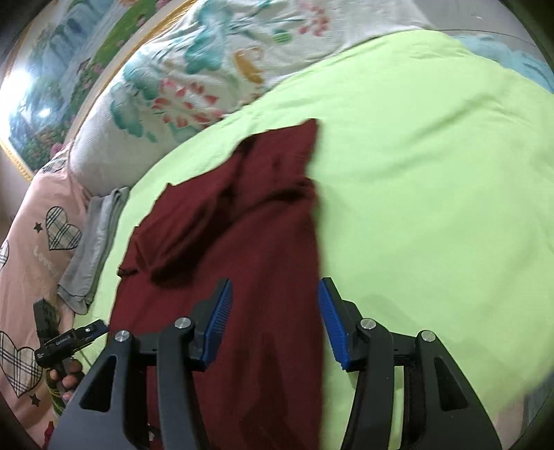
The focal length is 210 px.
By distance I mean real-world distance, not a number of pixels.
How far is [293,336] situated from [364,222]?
0.339 feet

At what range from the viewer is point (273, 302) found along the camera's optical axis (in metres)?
0.157

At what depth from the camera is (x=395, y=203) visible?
151 millimetres

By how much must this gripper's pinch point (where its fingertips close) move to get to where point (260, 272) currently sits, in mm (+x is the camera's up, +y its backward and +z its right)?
(-3, -51, -12)

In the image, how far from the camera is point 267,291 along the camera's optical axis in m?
0.166

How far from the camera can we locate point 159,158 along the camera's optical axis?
636mm

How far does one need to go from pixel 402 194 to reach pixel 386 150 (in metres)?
0.067

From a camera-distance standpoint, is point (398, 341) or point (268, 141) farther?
point (268, 141)

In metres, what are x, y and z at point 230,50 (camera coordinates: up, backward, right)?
(0.499, -0.434, -0.120)

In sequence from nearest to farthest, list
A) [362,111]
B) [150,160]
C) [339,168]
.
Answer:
[339,168], [362,111], [150,160]

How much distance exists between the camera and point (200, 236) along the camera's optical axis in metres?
0.251

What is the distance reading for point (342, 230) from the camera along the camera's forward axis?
16.8 centimetres

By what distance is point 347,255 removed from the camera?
0.154m

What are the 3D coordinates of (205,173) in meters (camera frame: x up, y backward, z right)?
(0.111, -0.416, -0.141)

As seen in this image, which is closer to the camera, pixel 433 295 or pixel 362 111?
pixel 433 295

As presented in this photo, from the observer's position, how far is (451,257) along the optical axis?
10.1 cm

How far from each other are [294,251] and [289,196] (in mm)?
64

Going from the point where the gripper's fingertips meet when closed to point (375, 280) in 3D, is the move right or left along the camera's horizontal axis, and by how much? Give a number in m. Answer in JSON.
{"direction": "right", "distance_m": 0.068}

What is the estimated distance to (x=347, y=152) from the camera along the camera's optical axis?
225mm

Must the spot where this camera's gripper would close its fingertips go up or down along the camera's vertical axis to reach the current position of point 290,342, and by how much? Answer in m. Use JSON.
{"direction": "down", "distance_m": 0.044}

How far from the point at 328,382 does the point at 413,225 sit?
0.123m

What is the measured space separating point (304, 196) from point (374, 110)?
0.595 ft

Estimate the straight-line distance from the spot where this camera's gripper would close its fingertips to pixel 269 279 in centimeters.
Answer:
4.3

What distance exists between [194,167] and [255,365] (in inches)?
18.72

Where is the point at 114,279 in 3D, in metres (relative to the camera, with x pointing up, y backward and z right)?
(-0.137, -0.431, -0.415)

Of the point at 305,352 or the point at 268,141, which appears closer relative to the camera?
the point at 305,352

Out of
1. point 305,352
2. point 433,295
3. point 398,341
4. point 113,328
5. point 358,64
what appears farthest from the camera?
point 358,64
